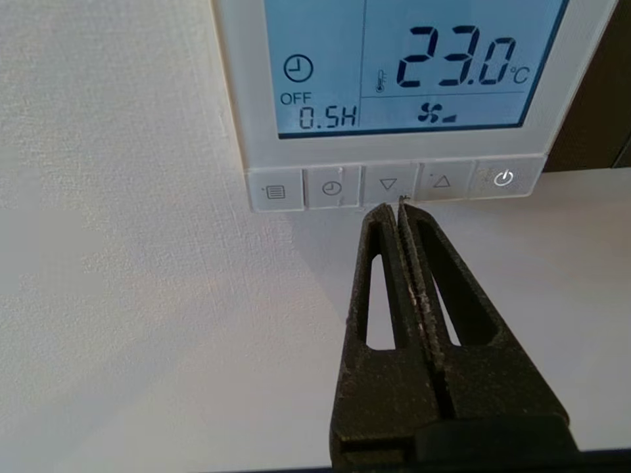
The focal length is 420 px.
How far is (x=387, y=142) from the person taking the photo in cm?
10.1

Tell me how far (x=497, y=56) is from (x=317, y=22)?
3.9 cm

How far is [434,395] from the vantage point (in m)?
0.071

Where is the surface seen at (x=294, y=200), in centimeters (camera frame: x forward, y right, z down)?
(11.3, -0.5, -0.9)

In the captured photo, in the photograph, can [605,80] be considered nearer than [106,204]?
Yes

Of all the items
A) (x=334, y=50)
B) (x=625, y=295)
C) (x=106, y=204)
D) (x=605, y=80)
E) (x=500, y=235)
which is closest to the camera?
(x=334, y=50)

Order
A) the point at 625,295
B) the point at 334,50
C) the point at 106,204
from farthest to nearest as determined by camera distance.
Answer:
the point at 625,295
the point at 106,204
the point at 334,50

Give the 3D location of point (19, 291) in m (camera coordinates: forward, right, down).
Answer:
(0.161, -0.110, 0.021)

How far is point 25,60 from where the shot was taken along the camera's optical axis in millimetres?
105

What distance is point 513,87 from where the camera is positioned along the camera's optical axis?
0.301 ft

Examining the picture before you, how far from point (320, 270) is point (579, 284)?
122 millimetres

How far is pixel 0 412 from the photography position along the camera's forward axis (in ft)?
0.725

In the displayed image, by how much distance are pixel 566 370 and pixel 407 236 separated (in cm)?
20.8

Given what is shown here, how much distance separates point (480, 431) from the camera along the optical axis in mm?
62

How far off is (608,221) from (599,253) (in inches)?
0.80

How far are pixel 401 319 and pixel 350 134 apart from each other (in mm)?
44

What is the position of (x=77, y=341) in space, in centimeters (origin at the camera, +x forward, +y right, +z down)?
(18.7, -10.3, 4.6)

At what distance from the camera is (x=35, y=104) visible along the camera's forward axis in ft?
0.371

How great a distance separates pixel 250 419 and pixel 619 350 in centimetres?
22.4

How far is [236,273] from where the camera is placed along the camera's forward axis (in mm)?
166

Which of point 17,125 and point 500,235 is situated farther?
point 500,235

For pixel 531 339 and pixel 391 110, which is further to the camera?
pixel 531 339

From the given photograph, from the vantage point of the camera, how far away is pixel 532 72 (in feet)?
0.294
